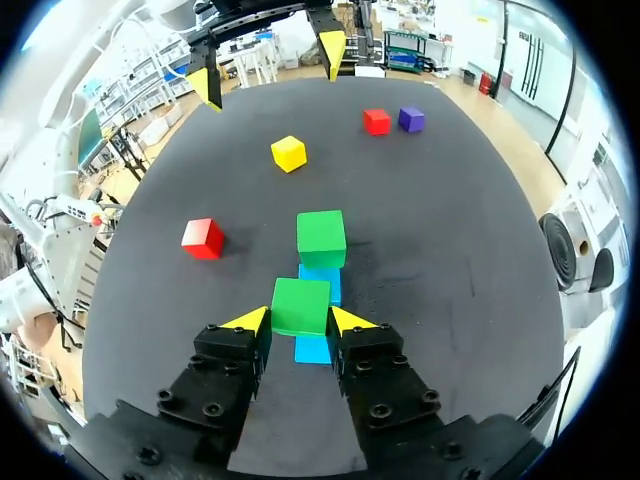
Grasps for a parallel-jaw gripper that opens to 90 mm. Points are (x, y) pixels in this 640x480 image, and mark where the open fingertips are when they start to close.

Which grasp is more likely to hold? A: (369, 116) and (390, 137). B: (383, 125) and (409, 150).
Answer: A

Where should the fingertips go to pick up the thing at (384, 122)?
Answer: [[360, 128], [390, 124]]

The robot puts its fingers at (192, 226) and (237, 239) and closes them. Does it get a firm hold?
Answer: Yes

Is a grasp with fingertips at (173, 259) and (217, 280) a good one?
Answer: No

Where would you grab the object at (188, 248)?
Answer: [[196, 267], [217, 222]]

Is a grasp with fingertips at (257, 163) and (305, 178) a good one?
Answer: No

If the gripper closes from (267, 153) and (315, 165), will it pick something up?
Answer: Yes

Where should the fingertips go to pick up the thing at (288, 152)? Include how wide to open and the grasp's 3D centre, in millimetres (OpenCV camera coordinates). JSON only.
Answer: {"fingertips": [[272, 168], [306, 149]], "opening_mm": 53, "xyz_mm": [-20, -94, 256]}

